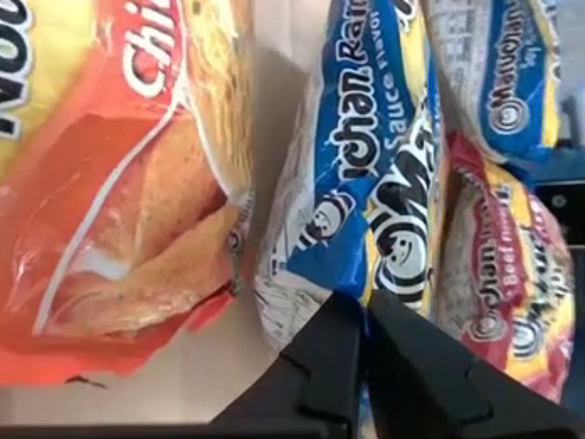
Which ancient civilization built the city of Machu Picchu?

the Inca

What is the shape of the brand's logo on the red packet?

round

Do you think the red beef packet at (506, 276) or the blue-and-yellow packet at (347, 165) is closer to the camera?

The blue-and-yellow packet

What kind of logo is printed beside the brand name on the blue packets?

a round smiling face

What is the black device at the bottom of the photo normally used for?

gripping and picking up objects

